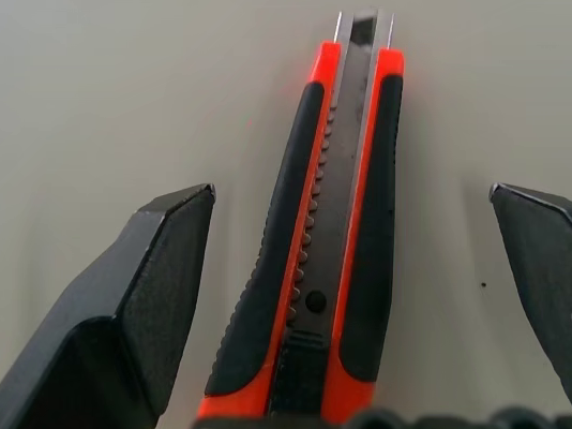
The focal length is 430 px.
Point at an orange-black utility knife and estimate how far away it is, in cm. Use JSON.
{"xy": [300, 352], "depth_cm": 8.6}
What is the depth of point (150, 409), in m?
0.07
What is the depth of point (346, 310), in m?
0.09
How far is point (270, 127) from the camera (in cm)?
13.3
